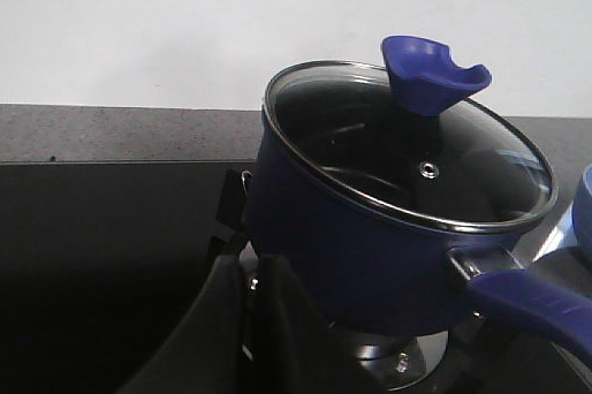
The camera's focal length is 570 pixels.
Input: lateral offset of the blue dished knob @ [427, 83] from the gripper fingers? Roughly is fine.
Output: Right 9 centimetres.
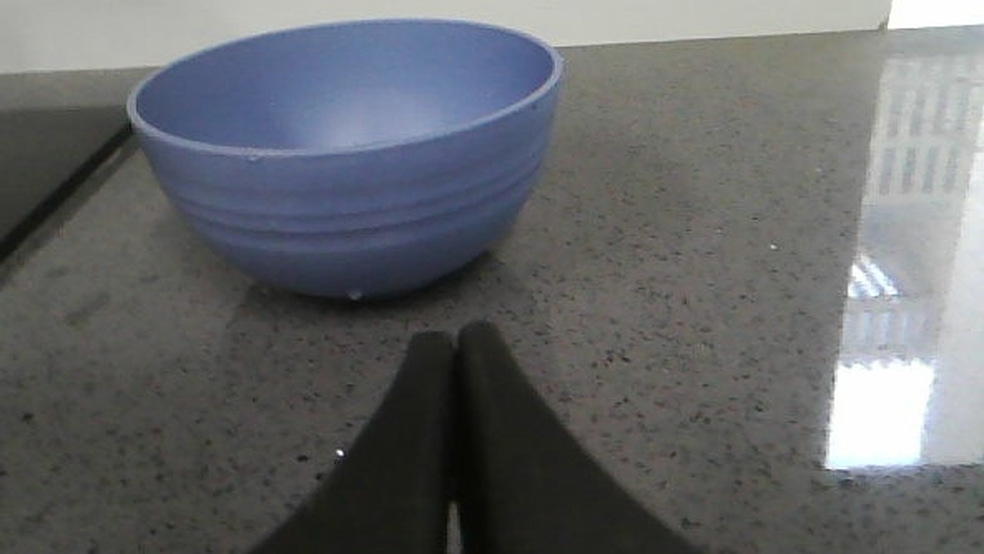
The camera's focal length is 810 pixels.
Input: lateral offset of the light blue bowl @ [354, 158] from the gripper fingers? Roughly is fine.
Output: Left 3 centimetres.
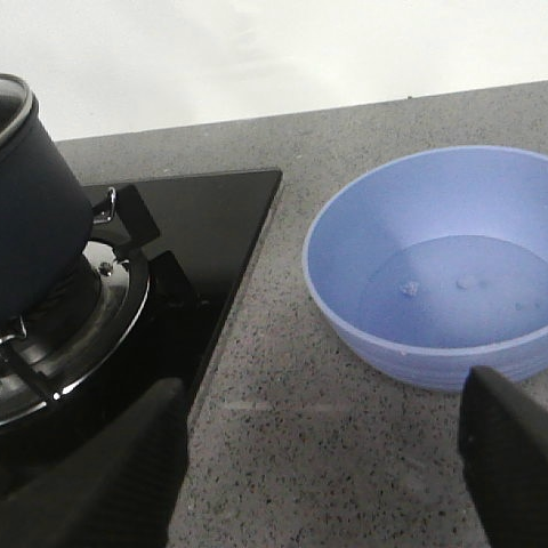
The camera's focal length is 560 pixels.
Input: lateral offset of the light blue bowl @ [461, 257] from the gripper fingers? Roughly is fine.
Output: Right 8 centimetres.
